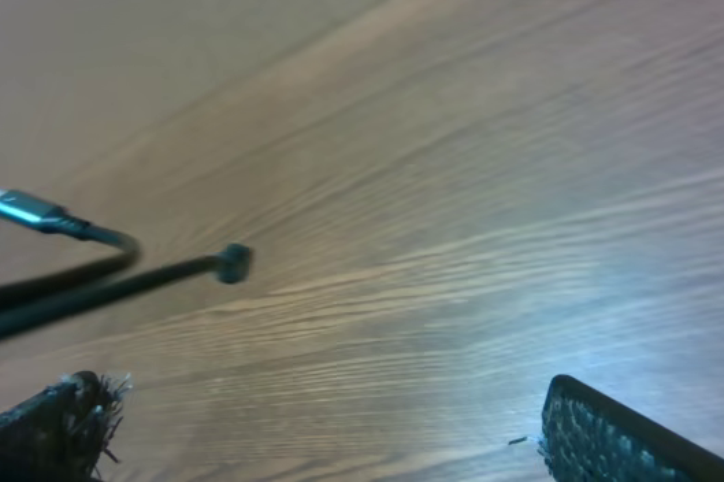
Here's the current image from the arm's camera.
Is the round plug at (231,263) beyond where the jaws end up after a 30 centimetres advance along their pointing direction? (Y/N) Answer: Y
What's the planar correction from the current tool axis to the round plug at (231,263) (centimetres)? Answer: Move 12.2 centimetres to the left and 17.8 centimetres down.
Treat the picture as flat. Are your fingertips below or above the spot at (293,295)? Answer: In the picture, the fingertips are below the spot at (293,295).
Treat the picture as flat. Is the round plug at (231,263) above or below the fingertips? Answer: In the picture, the round plug at (231,263) is above the fingertips.
